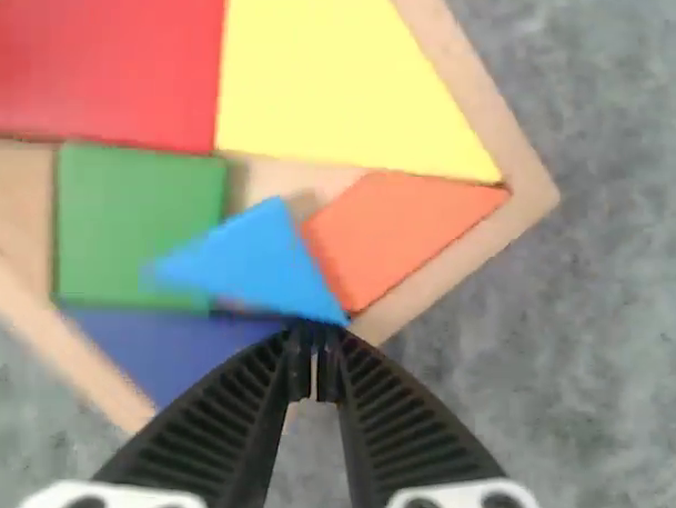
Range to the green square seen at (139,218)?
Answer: 12.0 cm
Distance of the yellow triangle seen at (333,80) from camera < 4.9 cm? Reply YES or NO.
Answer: NO
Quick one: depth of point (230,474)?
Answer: 8.2 cm
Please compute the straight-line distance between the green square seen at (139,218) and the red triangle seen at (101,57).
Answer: 3.6 cm
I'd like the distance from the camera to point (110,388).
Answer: 13.2 cm
